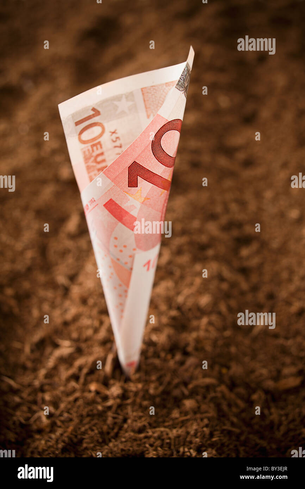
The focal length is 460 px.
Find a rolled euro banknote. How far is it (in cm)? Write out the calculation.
Location: (126, 185)
Edges: (124, 372), (131, 76)
Size in the image = √((131 - 124)² + (372 - 76)²) = 296 px
True size ≈ 10.3 cm
Distance = focal length × true size / size in the image = 460 × 10.3 / 296 = 16.0 cm
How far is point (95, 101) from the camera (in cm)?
15.4
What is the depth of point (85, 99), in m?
0.15
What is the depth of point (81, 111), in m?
0.15
